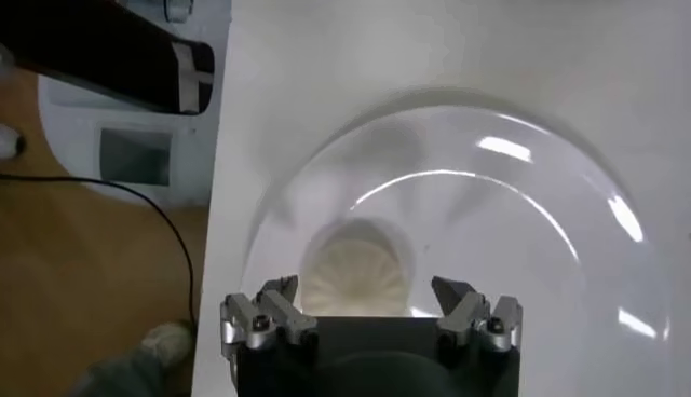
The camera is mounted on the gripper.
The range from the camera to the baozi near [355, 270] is 0.244 metres.
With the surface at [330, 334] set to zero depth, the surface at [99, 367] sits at 0.756 metres.
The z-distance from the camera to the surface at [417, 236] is 0.285 metres.
